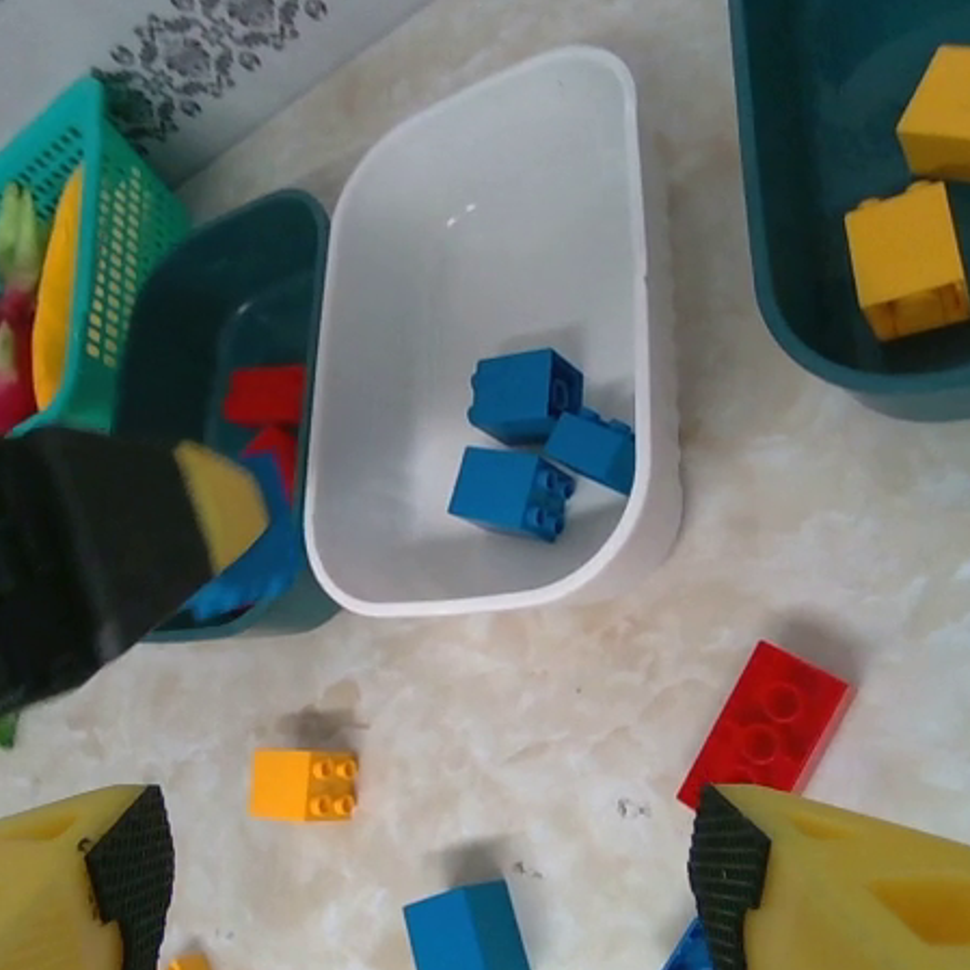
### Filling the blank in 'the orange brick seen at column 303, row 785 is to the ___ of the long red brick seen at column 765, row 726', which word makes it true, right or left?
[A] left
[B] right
A

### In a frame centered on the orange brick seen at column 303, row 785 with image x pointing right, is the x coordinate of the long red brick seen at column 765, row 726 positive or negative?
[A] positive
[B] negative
A

